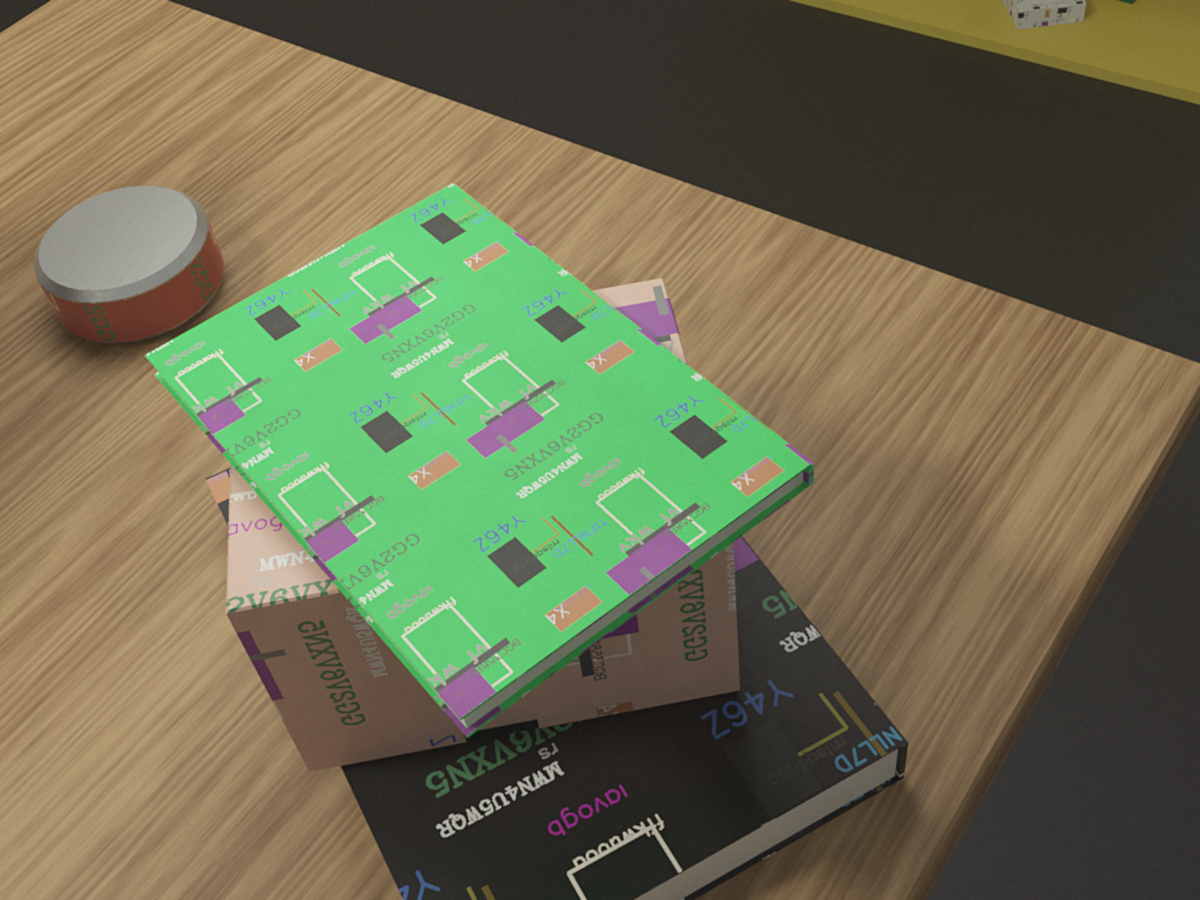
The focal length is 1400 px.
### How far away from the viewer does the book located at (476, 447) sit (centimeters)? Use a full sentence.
From the viewpoint of this photo, the book located at (476, 447) is 42.8 centimetres away.

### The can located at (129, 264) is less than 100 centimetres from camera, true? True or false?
true

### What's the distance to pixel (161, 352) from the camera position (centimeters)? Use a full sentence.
From the look of it, pixel (161, 352) is 47.1 centimetres from the camera.

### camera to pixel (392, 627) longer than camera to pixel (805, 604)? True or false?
false

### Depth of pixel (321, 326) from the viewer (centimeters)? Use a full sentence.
The depth of pixel (321, 326) is 47.2 centimetres.

